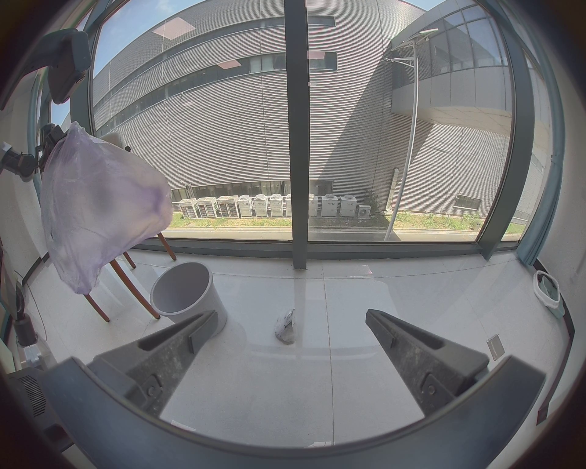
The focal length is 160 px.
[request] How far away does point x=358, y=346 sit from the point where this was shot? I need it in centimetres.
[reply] Its depth is about 47.1 centimetres.
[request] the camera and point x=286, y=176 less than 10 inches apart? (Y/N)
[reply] N
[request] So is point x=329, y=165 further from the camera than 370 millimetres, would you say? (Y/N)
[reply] Y
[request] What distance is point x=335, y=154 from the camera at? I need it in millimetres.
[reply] About 668 millimetres.
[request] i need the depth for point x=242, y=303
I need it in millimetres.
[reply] Its depth is about 645 millimetres.
